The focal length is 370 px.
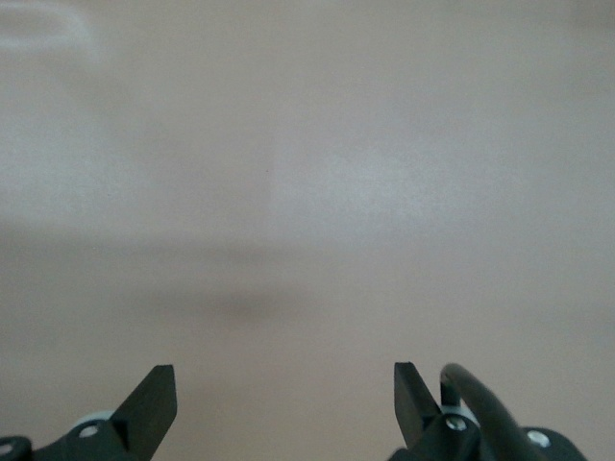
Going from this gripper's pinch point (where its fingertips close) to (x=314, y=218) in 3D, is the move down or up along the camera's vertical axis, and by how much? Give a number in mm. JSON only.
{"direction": "up", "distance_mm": 80}

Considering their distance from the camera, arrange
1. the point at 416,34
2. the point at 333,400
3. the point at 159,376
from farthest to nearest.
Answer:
the point at 333,400
the point at 416,34
the point at 159,376

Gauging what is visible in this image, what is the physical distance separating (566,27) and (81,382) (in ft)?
2.995

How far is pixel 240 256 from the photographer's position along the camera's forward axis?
570 mm

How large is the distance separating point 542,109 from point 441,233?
23.7cm

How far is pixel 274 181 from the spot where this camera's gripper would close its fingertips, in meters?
0.424

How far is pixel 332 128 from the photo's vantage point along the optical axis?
1.825 ft

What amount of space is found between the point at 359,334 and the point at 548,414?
0.327 metres

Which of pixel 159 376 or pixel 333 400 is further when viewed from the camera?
pixel 333 400

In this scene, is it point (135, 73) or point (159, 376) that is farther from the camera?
point (135, 73)

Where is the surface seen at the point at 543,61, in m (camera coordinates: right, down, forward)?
(0.344, -0.251, 0.542)

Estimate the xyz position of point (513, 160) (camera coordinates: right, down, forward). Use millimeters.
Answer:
(307, -107, 557)

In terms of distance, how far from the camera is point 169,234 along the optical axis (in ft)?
1.864

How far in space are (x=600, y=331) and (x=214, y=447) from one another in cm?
63.3

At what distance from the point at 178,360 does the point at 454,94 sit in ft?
1.921

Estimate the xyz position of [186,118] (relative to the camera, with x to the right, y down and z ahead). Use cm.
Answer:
(-18.5, -17.1, 55.7)

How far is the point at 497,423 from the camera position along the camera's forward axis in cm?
9.8

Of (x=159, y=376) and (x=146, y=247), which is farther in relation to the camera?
(x=146, y=247)

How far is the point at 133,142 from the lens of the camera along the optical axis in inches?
22.03

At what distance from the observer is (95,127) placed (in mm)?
558

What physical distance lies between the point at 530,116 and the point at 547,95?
0.038 meters

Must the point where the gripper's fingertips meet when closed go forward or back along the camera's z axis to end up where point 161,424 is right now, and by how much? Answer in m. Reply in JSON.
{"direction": "back", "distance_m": 0.028}

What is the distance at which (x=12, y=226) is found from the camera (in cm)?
56.7

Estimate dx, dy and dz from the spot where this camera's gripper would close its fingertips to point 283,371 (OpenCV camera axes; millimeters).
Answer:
(-30, 158, 417)

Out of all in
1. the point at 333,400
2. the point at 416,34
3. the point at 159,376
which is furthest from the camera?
the point at 333,400

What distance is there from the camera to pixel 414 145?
557mm

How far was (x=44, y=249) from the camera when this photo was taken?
57.0 centimetres
